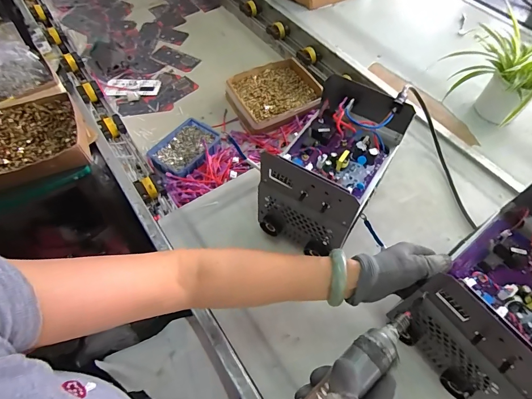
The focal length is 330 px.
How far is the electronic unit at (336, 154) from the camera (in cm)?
55.2
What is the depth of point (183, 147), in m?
0.747
